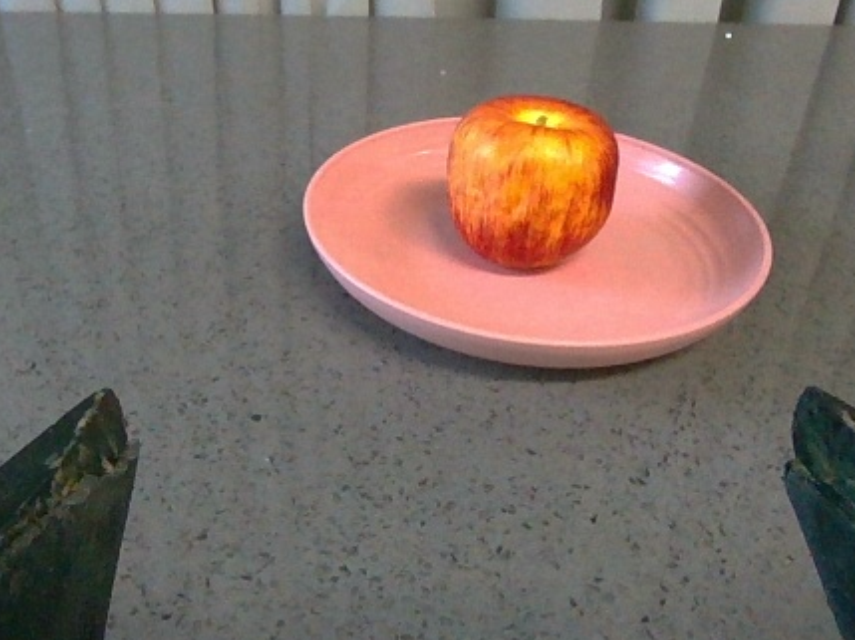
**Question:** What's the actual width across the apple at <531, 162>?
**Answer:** approx. 6.6cm

